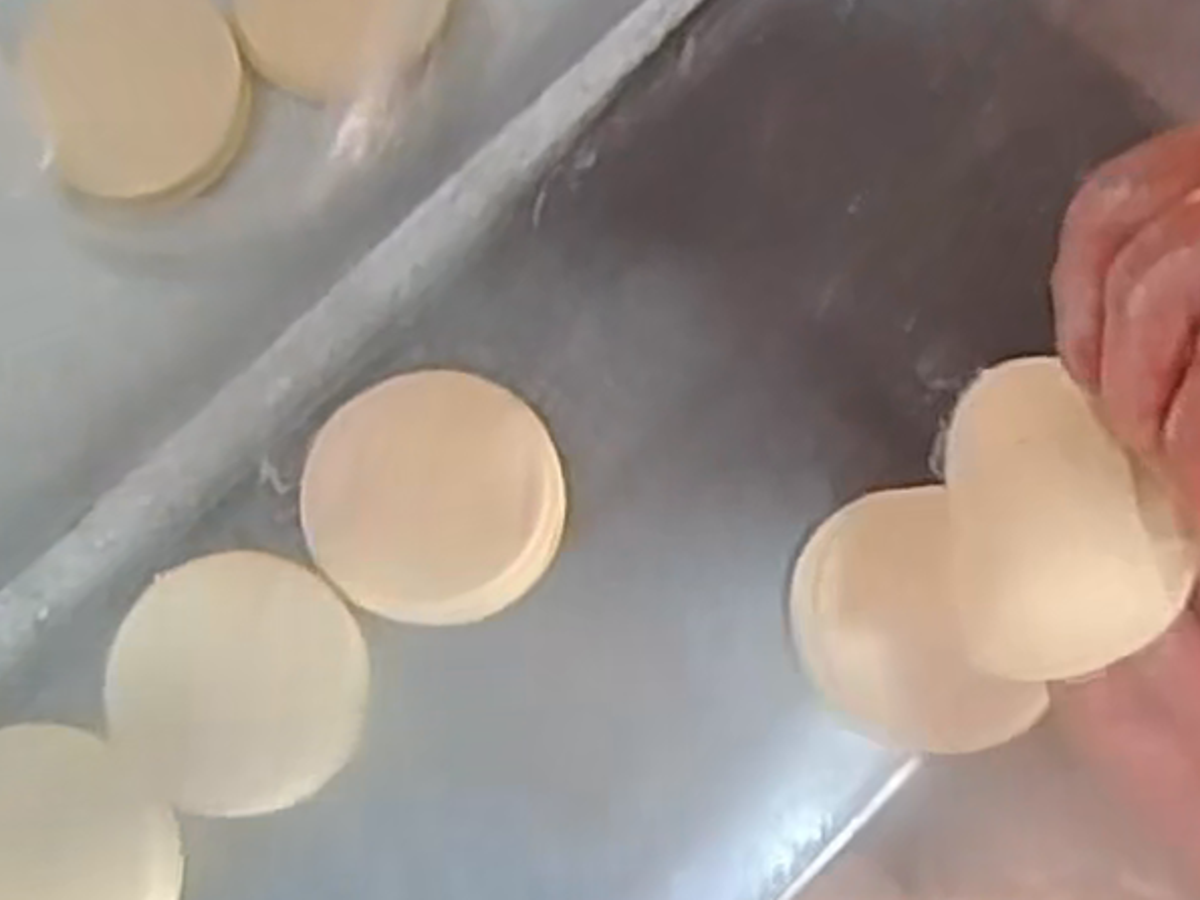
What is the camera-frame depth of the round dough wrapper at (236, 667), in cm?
49.9
